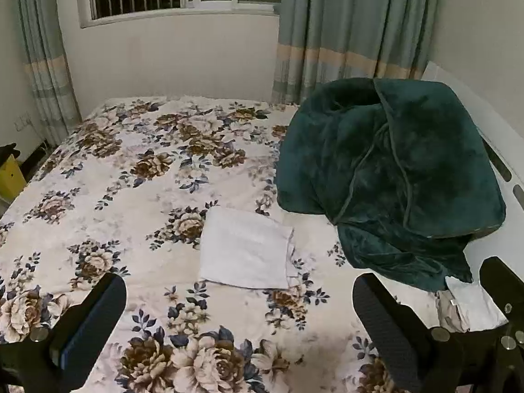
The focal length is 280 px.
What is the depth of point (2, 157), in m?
1.275
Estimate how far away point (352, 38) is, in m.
1.234
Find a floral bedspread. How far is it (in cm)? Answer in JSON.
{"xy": [154, 175], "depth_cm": 98.8}
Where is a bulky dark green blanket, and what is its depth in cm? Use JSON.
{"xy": [386, 175], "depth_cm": 83.5}
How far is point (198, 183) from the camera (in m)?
0.962
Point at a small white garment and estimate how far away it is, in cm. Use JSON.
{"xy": [245, 249], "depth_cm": 78.5}
